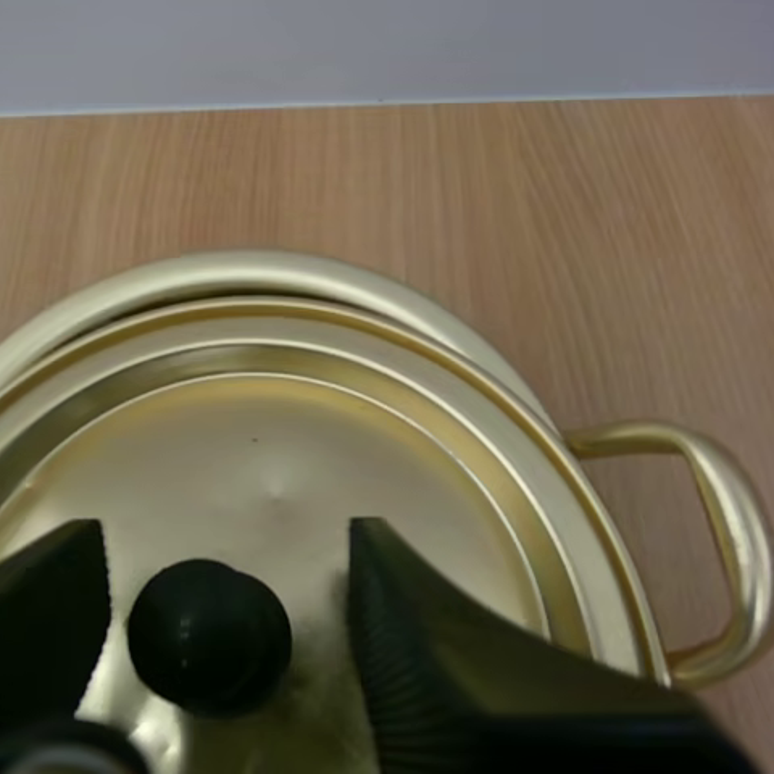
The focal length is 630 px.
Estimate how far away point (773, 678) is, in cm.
18.3
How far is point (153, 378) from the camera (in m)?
0.140
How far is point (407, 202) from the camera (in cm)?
25.1
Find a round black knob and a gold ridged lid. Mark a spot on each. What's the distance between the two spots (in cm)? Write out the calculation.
Round black knob: pixel (207, 634), depth: about 9.7 cm
Gold ridged lid: pixel (270, 426), depth: about 13.7 cm
Difference in the image plane: about 3.1 cm
Depth difference = 13.7 - 9.7 = 4.0 cm
Total distance = sqrt(difference in the image plane^2 + depth difference^2) = sqrt(3.1^2 + 4.0^2) = 5.1 cm
